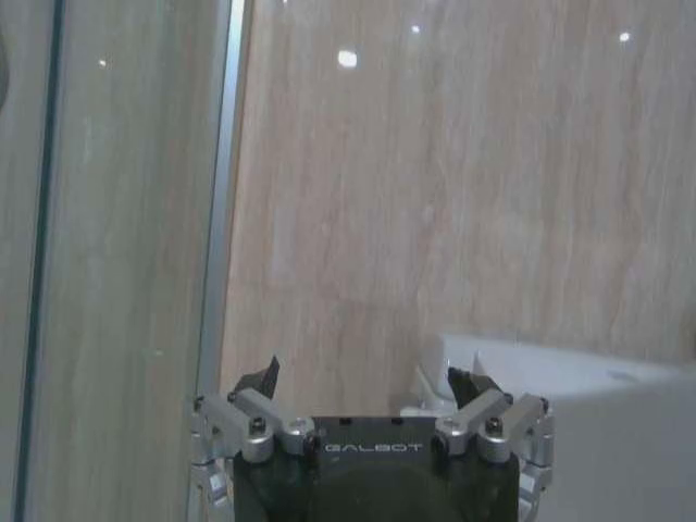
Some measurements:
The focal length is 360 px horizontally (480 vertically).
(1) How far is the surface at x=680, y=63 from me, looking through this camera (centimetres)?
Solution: roughly 68.9 centimetres
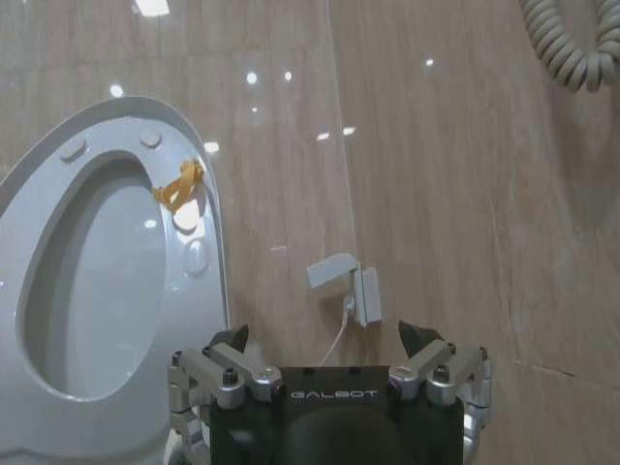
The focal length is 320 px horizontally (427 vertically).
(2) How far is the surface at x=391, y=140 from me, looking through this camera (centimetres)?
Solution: roughly 51.3 centimetres
